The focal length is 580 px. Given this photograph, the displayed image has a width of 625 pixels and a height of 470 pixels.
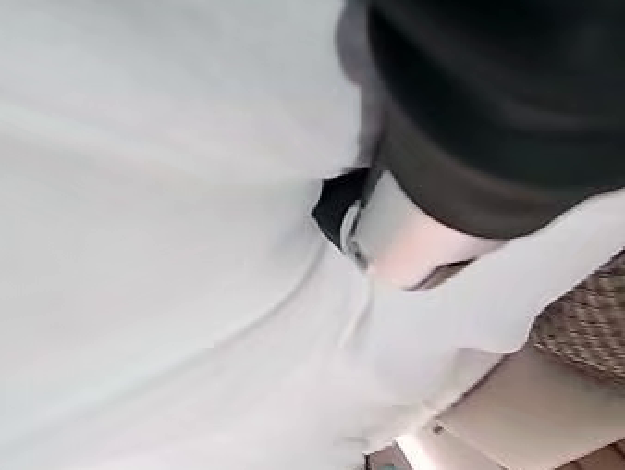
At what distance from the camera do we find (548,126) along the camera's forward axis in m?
0.091

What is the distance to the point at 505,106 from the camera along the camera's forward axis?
0.088 meters

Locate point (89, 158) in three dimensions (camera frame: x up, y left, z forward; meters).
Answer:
(0.014, 0.041, 0.102)

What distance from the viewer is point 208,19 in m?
0.090

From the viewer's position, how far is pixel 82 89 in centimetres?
9.1

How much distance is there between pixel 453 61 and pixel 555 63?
0.54 inches

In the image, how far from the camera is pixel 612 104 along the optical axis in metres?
0.085

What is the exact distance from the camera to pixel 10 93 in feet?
0.289

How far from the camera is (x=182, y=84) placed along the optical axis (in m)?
0.095

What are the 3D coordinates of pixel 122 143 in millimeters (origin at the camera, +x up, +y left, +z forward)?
(17, 34, 101)

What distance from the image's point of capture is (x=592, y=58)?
7.7 cm

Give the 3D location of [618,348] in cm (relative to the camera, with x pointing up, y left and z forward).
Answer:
(-21.8, -57.5, 121.1)

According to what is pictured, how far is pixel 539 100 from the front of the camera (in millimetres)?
84
